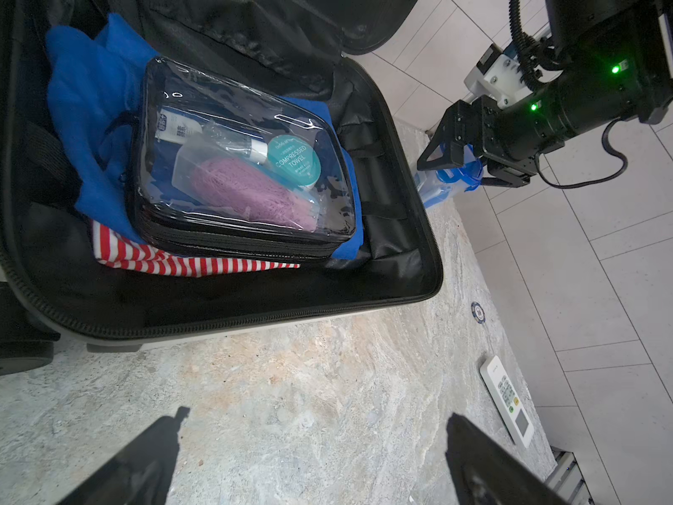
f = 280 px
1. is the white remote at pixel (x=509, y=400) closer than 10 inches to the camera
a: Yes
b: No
b: No
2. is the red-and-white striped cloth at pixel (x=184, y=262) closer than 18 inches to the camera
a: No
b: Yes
b: Yes
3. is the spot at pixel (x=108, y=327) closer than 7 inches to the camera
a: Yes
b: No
a: Yes
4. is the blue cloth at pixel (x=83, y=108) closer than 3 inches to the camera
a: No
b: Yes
a: No
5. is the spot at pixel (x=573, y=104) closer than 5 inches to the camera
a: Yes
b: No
b: No
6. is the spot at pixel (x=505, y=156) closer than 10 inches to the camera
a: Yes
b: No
b: No
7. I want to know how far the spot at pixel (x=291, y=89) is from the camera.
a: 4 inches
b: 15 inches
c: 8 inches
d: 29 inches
b: 15 inches
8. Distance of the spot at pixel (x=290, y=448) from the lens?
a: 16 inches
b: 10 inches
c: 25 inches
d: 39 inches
b: 10 inches
